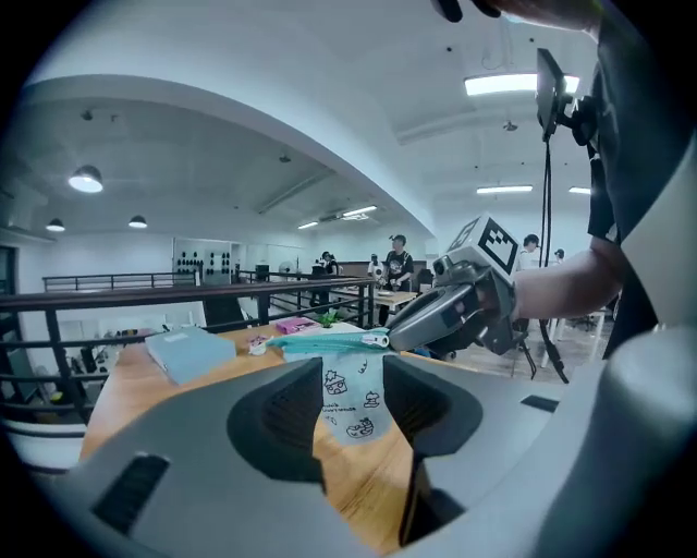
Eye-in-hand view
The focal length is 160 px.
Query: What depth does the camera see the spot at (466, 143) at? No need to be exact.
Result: The spot at (466, 143) sits about 83 in away.
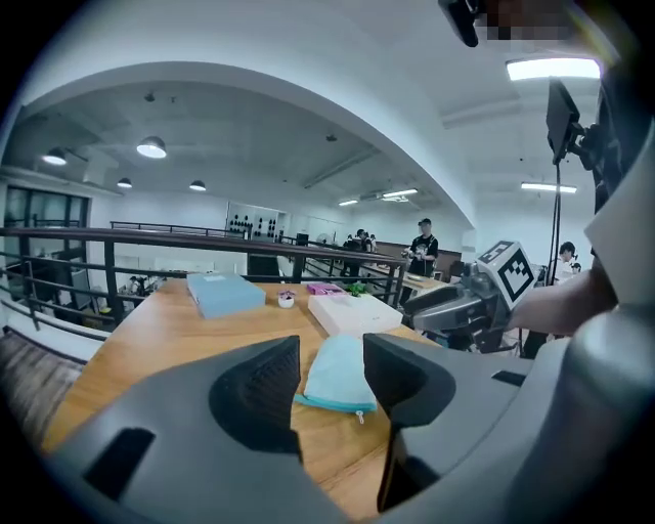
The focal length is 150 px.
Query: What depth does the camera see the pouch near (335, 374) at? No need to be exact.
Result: The pouch near (335, 374) sits about 11 in away.
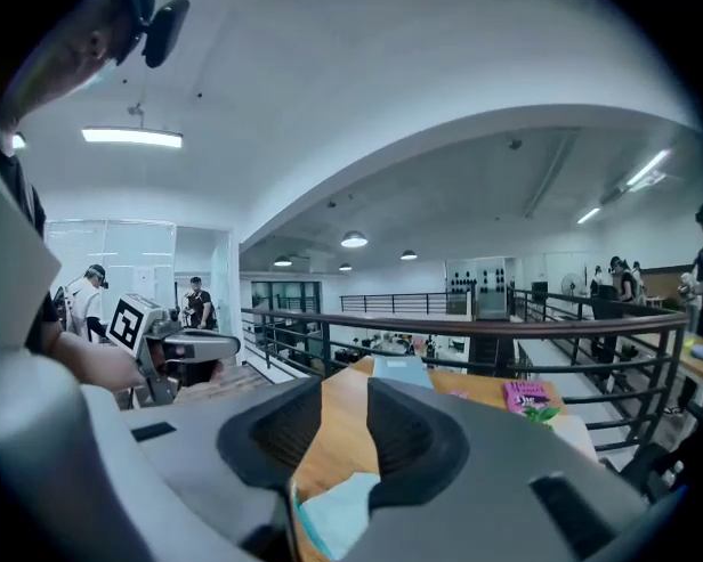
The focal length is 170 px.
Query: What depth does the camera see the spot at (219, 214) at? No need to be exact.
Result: The spot at (219, 214) sits about 92 in away.
